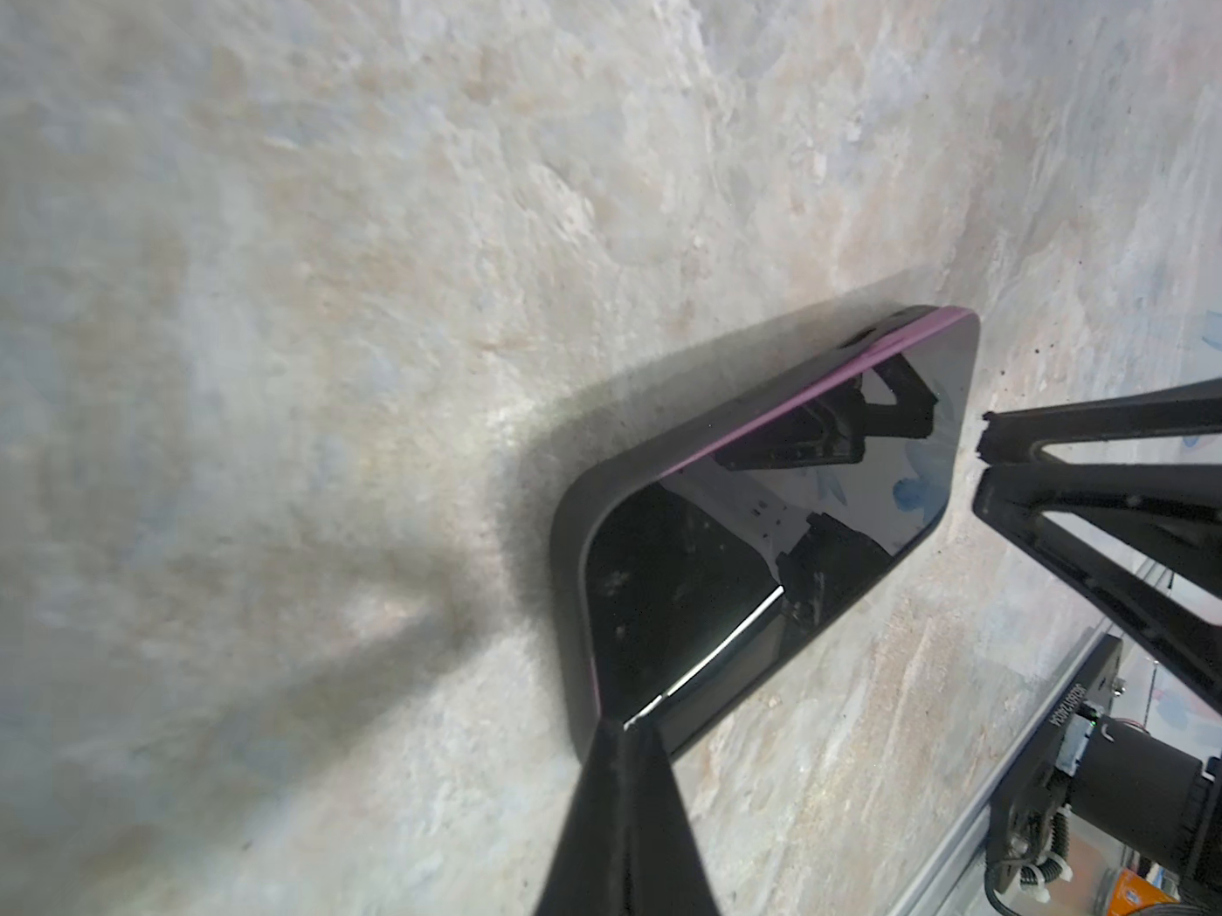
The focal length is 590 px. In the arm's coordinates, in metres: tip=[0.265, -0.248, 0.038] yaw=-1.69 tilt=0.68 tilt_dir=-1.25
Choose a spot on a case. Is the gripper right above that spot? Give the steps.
Case: at (569, 583)
Going straight down, the gripper lands at: (532, 661)
Error right in the image ≈ 0.003 m
Error up in the image ≈ 0.018 m
Image right, in the arm's axes = (cos(yaw), sin(yaw)) = (cos(-1.69), sin(-1.69)) = (-0.119, -0.993)
Image up, in the arm's axes = (-sin(yaw), cos(yaw)) = (0.993, -0.119)
Move = error right × image right + error up × image up = 0.003 × (-0.119, -0.993) + 0.018 × (0.993, -0.119) = (0.018, -0.005) m
Target = tip + move = (0.265, -0.248) + (0.018, -0.005) = (0.283, -0.253) m
Distance to move = √(0.018² + (-0.005)²) = 0.019 m
Lined up (within 0.02 m)? 0.019 < 0.02, so yes
